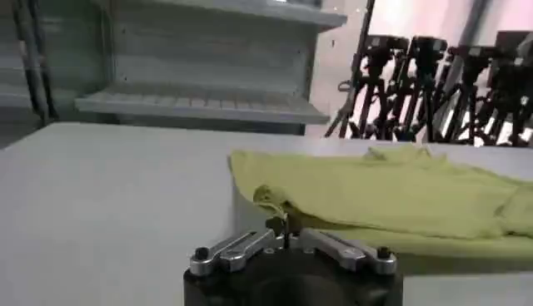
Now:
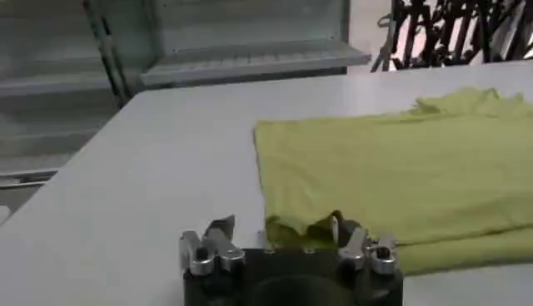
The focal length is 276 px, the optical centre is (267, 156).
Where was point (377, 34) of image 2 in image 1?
[337, 97]
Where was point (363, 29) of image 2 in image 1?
[324, 91]
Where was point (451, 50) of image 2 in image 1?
[401, 122]
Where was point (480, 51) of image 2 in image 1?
[425, 126]
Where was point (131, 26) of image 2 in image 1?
[75, 45]
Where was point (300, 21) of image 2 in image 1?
[264, 72]
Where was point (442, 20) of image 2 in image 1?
[394, 94]
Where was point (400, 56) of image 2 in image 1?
[357, 120]
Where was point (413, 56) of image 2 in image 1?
[368, 122]
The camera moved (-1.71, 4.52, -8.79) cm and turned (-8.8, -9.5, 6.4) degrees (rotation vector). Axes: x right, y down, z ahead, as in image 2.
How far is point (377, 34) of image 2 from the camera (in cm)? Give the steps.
Match in image 1: (337, 97)
Lens distortion: small
Without the rotation = (337, 97) rotated by (8.8, 9.5, -6.4) degrees = (383, 35)
Shift in x = 383 - 377 = 6 px, too small to triangulate
Estimated depth: about 139.5 cm
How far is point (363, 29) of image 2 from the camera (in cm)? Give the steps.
Match in image 1: (324, 91)
Lens distortion: small
Without the rotation = (324, 91) rotated by (8.8, 9.5, -6.4) degrees = (367, 30)
Shift in x = 367 - 363 = 4 px, too small to triangulate
Estimated depth: about 138.1 cm
